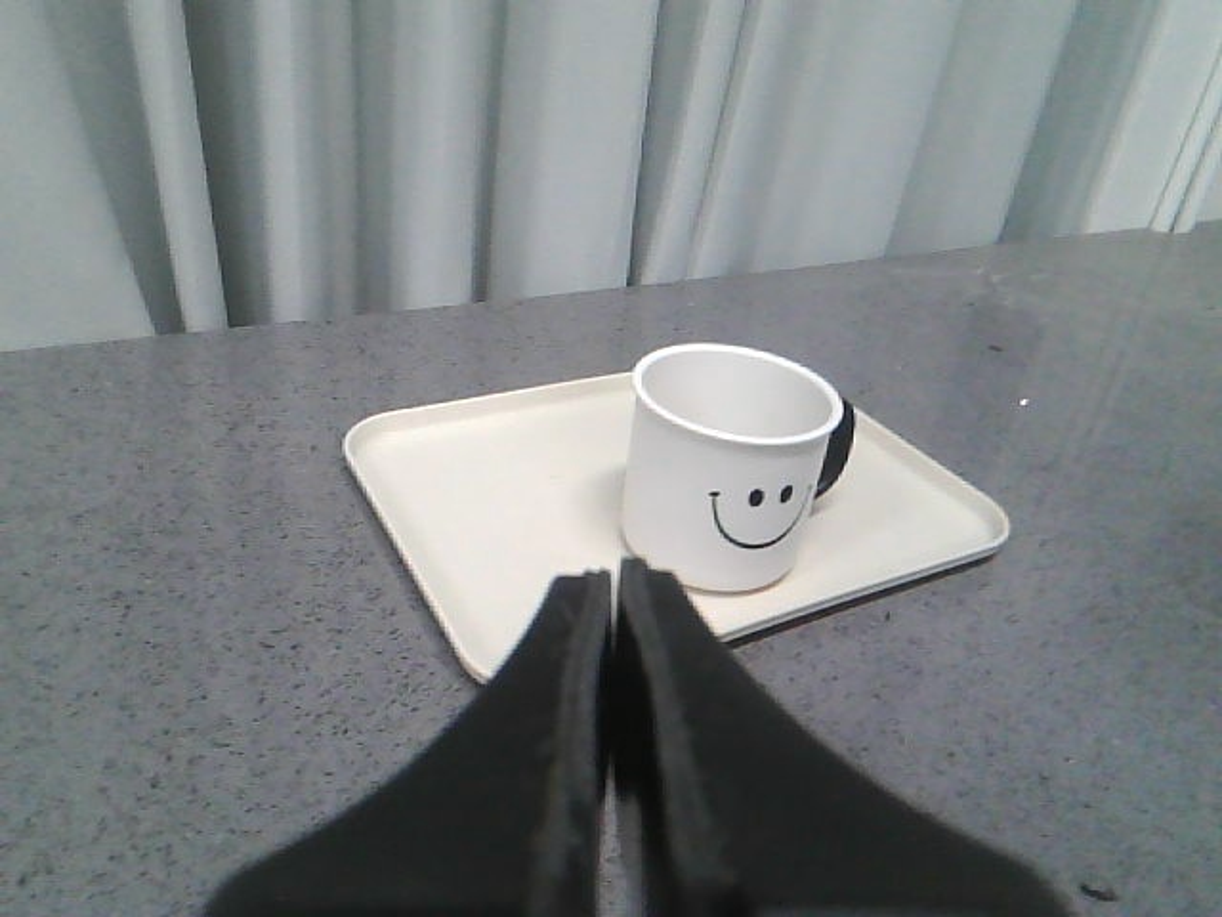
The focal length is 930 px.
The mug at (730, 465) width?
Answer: approximately 3.3 in
